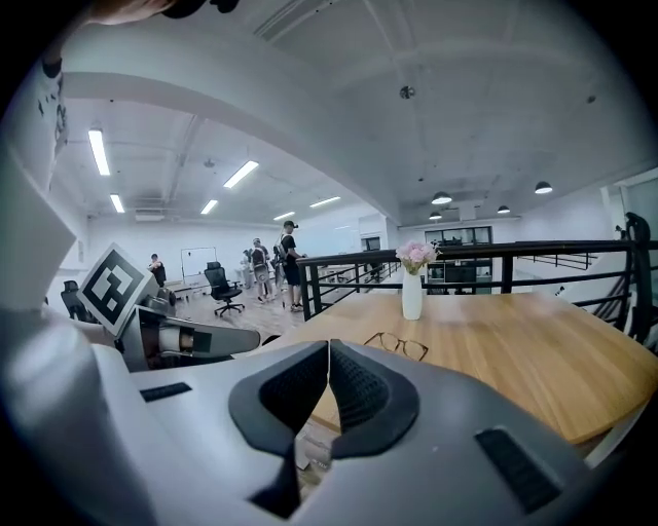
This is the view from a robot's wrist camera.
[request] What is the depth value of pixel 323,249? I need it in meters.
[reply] About 5.60 meters.
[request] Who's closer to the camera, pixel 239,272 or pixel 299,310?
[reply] Pixel 299,310.
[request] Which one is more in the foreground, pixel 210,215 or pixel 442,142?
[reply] Pixel 442,142.
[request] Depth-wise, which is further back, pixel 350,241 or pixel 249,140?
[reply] Pixel 350,241.
